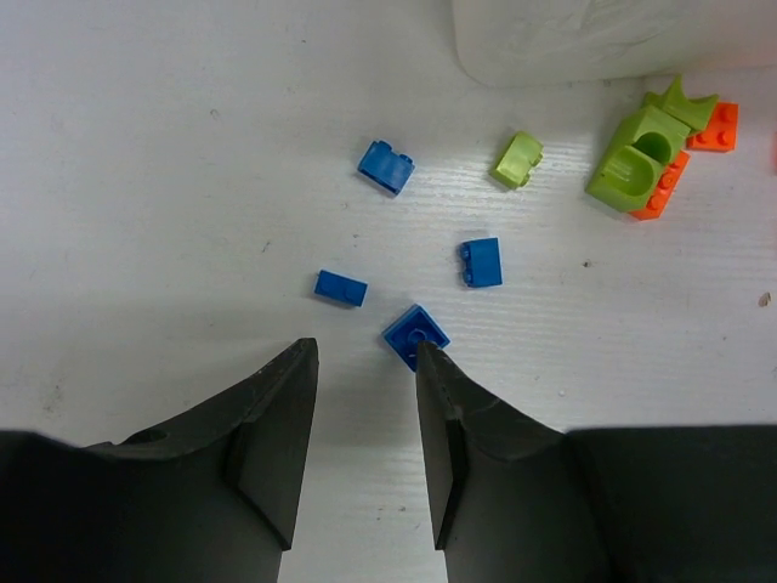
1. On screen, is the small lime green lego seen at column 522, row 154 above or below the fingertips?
Above
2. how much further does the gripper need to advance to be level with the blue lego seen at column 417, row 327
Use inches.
Approx. 0.3 inches
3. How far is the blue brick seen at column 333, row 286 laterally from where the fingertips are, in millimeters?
Left by 12 millimeters
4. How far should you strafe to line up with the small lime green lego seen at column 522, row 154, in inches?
Right by 1.9 inches
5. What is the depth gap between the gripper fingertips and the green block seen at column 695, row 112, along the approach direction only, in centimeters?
Approx. 5.9 centimeters
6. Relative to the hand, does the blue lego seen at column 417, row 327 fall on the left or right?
Right
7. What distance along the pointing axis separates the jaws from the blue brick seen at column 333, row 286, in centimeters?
Approx. 1.5 centimeters
